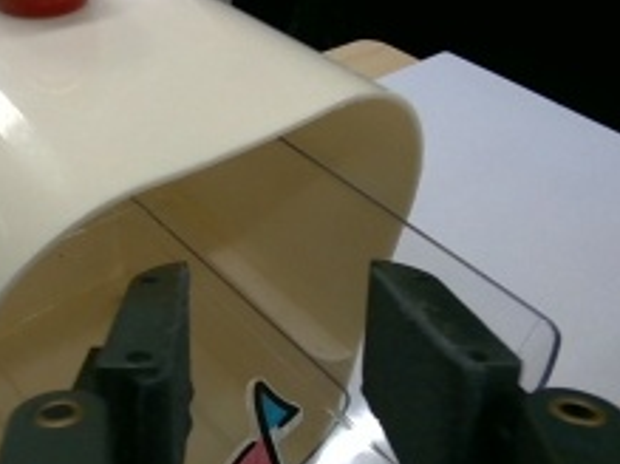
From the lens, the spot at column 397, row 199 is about 17.2 cm away.
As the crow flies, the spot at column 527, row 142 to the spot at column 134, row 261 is 36.3 cm.
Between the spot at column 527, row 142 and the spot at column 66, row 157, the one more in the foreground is the spot at column 66, row 157.
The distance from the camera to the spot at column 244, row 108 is 11.3 cm.
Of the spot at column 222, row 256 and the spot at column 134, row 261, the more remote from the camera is the spot at column 134, row 261.
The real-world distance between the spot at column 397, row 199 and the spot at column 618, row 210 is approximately 37.1 cm.
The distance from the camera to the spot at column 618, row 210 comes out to 48.4 cm.
